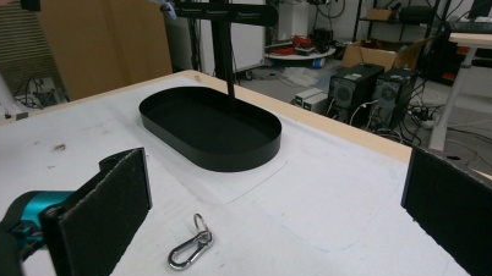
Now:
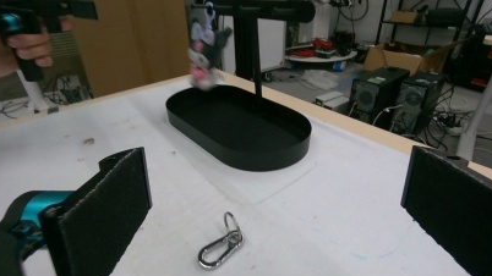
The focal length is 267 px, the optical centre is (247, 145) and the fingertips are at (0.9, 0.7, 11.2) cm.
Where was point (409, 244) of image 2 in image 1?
[369, 236]
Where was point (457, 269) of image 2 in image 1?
[413, 257]
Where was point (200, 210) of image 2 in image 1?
[171, 213]
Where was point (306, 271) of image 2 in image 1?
[272, 267]
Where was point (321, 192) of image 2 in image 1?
[290, 190]
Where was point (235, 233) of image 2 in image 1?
[204, 233]
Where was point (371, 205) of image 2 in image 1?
[336, 201]
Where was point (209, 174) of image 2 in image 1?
[182, 176]
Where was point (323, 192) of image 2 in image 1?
[292, 190]
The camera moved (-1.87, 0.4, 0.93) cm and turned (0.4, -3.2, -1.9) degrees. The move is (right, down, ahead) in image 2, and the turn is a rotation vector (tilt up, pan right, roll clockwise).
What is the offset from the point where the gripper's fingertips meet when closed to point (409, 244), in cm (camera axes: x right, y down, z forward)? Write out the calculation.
Match in image 1: (369, 236)
Lens distortion: small
Corrected for the turn = (369, 236) rotated by (-0.4, 3.2, 1.9) degrees = (385, 245)
Disparity in x = 385 − 409 = -24 px
Pixels from centre = 385 − 247 = 138 px
Depth = (focal length × move right − pixels from centre × move ahead) / disparity = (267 × (-1.87) − 138 × 0.93) / (-24) = (-499.29 − 128.34) / (-24) = -627.63 / (-24) = 26.2 cm
Right of the camera ≈ 16.1 cm
Down from the camera ≈ 9.8 cm
From the fingertips = (right, down, depth) − fingertips = (16.1, 9.8, 26.2) − (0.9, 0.7, 11.2) = (15.2, 9.1, 15.0) cm
Between the fingers? no
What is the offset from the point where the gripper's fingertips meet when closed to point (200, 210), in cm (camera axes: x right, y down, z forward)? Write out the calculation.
Match in image 1: (171, 213)
Lens distortion: small
Corrected for the turn = (171, 213) rotated by (-0.4, 3.2, 1.9) degrees = (185, 212)
Disparity in x = 185 − 200 = -15 px
Pixels from centre = 185 − 247 = -62 px
Depth = (focal length × move right − pixels from centre × move ahead) / disparity = (267 × (-1.87) − (-62) × 0.93) / (-15) = (-499.29 − (-57.66)) / (-15) = -441.63 / (-15) = 29.4 cm
Right of the camera = (x − centre x) × depth / focal length = (200 − 247) × 29.4 / 267 = -5.2 cm
Down from the camera = (y − centre y) × depth / focal length = (210 − 145) × 29.4 / 267 = 7.2 cm
From the fingertips = (right, down, depth) − fingertips = (-5.2, 7.2, 29.4) − (0.9, 0.7, 11.2) = (-6.1, 6.5, 18.2) cm
Between the fingers? no
